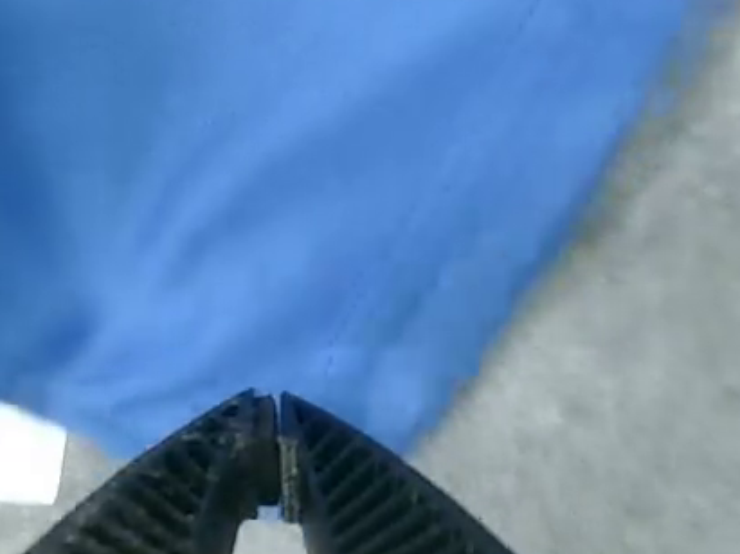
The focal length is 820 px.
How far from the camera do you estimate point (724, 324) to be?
0.537ft

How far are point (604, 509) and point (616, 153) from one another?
81 millimetres

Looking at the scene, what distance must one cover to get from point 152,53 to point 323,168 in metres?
0.036

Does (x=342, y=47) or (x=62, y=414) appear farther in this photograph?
(x=62, y=414)

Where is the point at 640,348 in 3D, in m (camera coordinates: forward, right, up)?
(0.166, 0.054, -0.014)

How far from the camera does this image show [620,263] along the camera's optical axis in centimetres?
15.8

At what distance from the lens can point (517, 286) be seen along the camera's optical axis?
15.9cm

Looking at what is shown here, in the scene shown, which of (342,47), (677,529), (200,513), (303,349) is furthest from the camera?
(677,529)

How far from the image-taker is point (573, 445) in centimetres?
17.6

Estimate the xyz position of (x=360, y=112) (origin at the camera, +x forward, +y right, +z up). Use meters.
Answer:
(0.144, -0.002, 0.029)

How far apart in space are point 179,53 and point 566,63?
0.217 feet

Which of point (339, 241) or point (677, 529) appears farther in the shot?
point (677, 529)

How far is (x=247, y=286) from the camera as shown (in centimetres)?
15.7

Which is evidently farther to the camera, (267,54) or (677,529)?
(677,529)

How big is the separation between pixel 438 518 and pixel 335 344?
0.211ft

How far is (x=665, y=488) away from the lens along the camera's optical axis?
0.180 meters

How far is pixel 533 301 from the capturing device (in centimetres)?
16.1

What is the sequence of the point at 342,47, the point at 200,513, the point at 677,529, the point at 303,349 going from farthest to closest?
the point at 677,529 → the point at 303,349 → the point at 342,47 → the point at 200,513

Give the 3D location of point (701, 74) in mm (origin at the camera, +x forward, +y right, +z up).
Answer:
(144, 56, 34)

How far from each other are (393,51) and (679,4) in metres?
0.047

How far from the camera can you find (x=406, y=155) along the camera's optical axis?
0.147m

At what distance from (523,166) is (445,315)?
32 millimetres

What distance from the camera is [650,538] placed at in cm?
18.7
